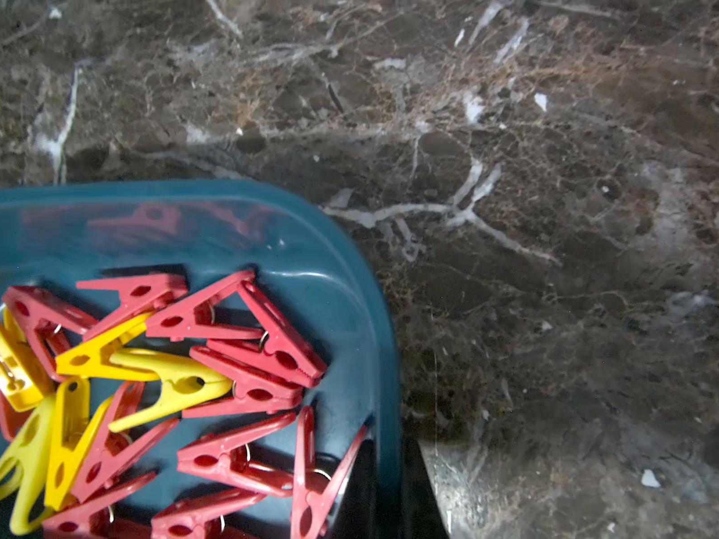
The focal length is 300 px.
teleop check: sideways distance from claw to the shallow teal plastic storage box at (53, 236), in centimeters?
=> Left by 14.5 cm.
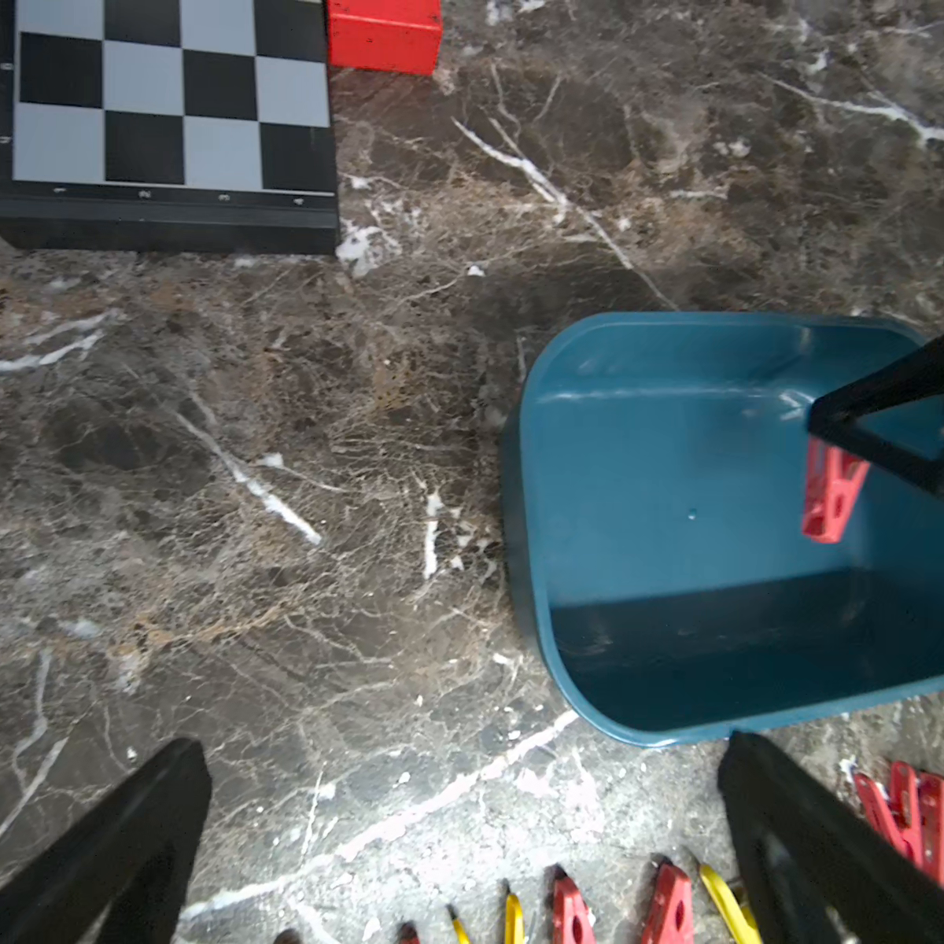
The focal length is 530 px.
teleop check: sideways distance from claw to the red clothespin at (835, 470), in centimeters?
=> Right by 17.4 cm.
